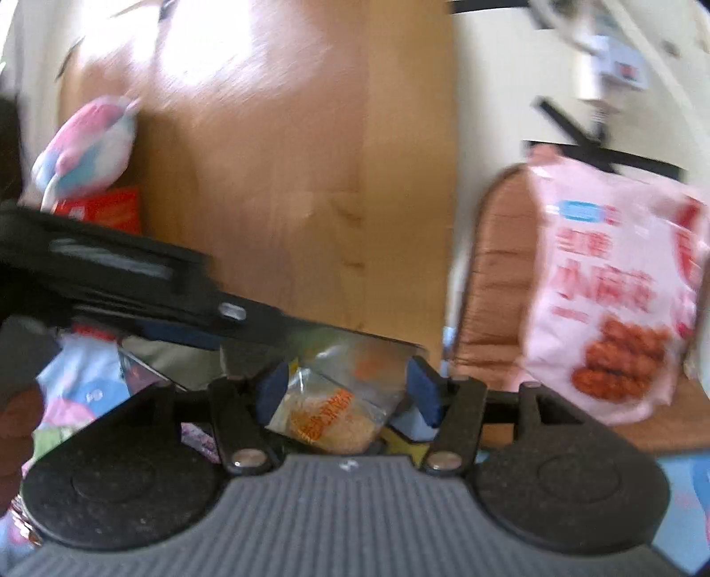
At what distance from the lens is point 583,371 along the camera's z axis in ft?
0.696

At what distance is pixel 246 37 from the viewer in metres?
0.287

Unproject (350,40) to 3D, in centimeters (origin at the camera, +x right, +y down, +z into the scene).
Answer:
(0.5, -24.1, 26.1)

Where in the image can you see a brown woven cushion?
(493, 283)

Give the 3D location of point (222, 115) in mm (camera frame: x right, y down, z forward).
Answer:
(-141, -195, 325)

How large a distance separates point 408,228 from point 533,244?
12.5 centimetres

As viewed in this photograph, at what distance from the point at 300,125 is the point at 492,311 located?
0.889 feet

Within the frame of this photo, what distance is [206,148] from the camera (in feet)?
1.133

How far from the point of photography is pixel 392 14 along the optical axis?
0.798 ft

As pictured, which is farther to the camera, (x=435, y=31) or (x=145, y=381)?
(x=435, y=31)

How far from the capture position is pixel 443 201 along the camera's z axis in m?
0.294

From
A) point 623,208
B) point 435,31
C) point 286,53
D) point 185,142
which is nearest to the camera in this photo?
point 623,208

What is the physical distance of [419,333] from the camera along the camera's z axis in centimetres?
36.2

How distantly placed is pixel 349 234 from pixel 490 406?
270 mm

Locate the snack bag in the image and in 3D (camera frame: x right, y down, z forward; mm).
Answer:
(617,301), at (207, 13, 188)

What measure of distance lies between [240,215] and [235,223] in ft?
0.040

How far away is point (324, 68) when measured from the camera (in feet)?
0.907

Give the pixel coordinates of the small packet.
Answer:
(333, 413)

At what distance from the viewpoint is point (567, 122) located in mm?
245

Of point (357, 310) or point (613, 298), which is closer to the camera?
point (613, 298)
